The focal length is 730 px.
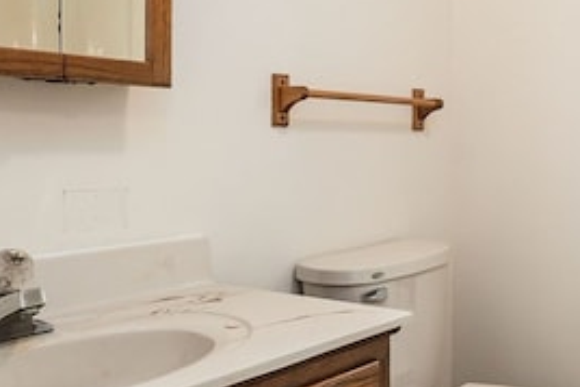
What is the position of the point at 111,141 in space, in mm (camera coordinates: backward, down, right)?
(-1507, -104, -331)

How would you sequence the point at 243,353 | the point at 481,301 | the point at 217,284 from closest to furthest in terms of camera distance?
the point at 243,353
the point at 217,284
the point at 481,301

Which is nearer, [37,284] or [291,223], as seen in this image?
[37,284]

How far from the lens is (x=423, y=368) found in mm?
1928

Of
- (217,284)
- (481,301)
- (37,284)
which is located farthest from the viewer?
(481,301)

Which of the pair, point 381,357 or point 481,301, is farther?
point 481,301

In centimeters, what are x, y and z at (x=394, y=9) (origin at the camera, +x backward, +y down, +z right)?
(-209, -54, 30)

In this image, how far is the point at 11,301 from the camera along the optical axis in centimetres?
121

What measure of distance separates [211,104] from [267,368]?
74 centimetres

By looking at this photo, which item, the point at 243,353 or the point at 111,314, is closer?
the point at 243,353

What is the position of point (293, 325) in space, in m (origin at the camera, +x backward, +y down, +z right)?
(-1.25, 0.21, 0.01)

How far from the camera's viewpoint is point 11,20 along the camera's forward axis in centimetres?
130

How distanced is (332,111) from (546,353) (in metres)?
0.96

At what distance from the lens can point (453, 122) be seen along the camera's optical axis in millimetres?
2319

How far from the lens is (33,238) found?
1.41m

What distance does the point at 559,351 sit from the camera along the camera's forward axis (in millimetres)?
2083

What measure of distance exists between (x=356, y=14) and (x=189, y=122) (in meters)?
0.62

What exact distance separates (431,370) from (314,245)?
470mm

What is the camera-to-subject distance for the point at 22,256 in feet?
4.08

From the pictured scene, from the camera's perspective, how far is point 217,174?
1.67m

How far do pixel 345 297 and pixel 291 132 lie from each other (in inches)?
16.4

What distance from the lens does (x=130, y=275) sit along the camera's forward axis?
1.50 meters

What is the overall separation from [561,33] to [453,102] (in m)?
0.43
